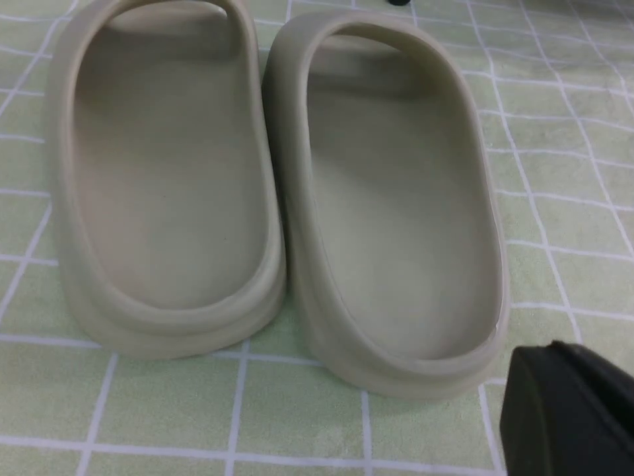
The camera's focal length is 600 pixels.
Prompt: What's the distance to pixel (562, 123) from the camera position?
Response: 14.7 in

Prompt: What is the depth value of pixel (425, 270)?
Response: 10.1 in

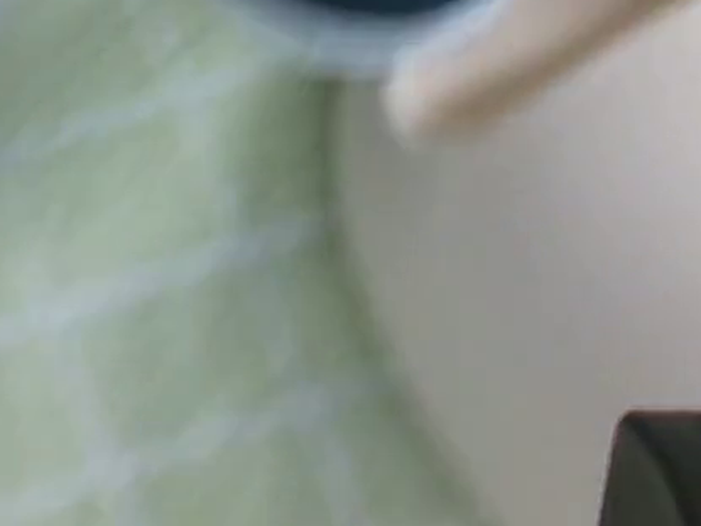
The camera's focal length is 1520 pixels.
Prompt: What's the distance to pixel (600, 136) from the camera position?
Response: 12.3 in

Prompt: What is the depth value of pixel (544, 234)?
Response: 12.2 in

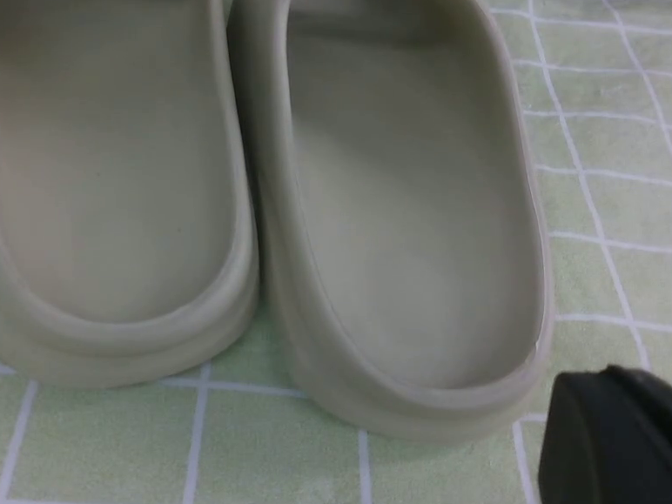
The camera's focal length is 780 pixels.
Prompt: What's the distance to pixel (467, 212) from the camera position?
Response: 10.7 in

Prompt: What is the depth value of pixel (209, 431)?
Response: 8.8 in

